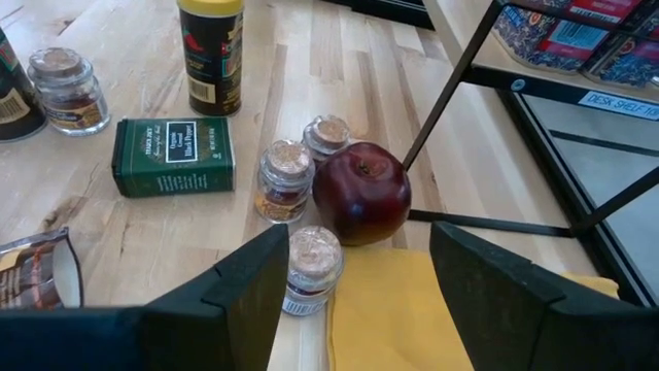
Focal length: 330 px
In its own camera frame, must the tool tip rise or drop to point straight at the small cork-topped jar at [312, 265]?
down
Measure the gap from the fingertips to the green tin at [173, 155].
about 18.3 cm
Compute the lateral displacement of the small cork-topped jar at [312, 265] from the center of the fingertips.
left: 2.0 cm
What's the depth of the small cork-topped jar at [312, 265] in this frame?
about 18.5 cm
